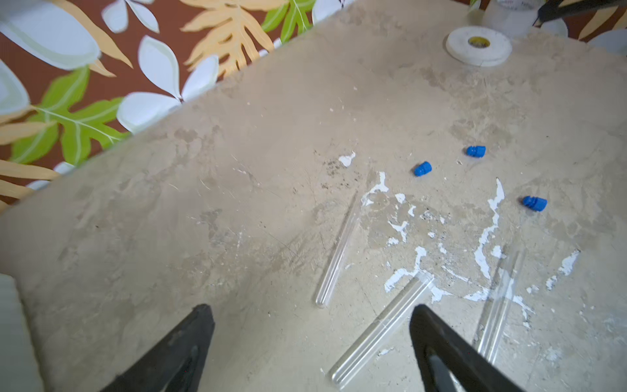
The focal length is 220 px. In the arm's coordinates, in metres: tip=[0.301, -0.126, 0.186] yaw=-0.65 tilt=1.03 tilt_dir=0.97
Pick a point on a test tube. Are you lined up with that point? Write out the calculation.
Test tube: pixel (323, 298)
Spot straight below the gripper: (325, 331)
Offset right in the image: about -0.001 m
Offset up in the image: about 0.031 m
Image right, in the arm's axes = (cos(yaw), sin(yaw)) = (cos(-0.65), sin(-0.65)) = (0.796, -0.605)
Image up, in the arm's axes = (-sin(yaw), cos(yaw)) = (0.605, 0.796)
Move = offset right * image right + offset up * image up = -0.001 * (0.796, -0.605) + 0.031 * (0.605, 0.796) = (0.018, 0.025) m
Target = tip + move = (0.301, -0.126) + (0.018, 0.025) = (0.319, -0.101) m
Length of the move = sqrt(0.018^2 + 0.025^2) = 0.031 m
Lined up (within 0.02 m)? 0.031 >= 0.02, so no
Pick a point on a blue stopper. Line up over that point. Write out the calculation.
Blue stopper: pixel (536, 203)
Spot straight below the gripper: (325, 331)
Offset right in the image: about 0.278 m
Offset up in the image: about 0.131 m
Image right, in the arm's axes = (cos(yaw), sin(yaw)) = (cos(-0.65), sin(-0.65)) = (0.796, -0.605)
Image up, in the arm's axes = (-sin(yaw), cos(yaw)) = (0.605, 0.796)
Move = offset right * image right + offset up * image up = 0.278 * (0.796, -0.605) + 0.131 * (0.605, 0.796) = (0.301, -0.064) m
Target = tip + move = (0.301, -0.126) + (0.301, -0.064) = (0.602, -0.190) m
Length of the move = sqrt(0.301^2 + (-0.064)^2) = 0.308 m
Lined up already (within 0.02 m)? 0.308 >= 0.02, so no
